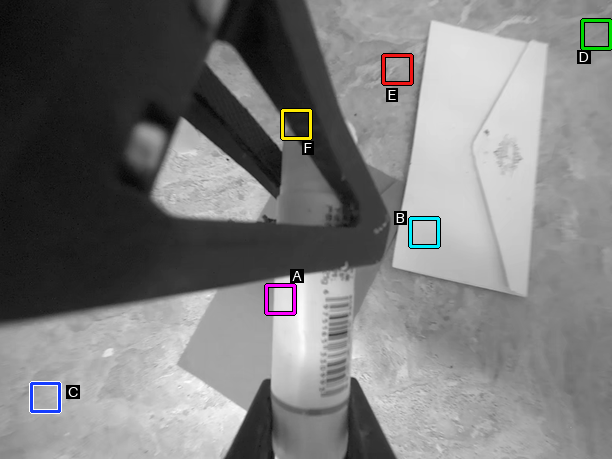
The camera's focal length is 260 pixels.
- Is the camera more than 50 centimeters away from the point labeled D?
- No.
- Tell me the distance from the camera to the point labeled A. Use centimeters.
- 7.3 centimeters.
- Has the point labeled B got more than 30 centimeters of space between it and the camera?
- No.
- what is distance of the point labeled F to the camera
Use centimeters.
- 5.7 centimeters.
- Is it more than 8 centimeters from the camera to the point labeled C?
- Yes.
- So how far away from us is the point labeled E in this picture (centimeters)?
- 25.6 centimeters.
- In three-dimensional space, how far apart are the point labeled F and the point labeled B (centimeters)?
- 19.5 centimeters.
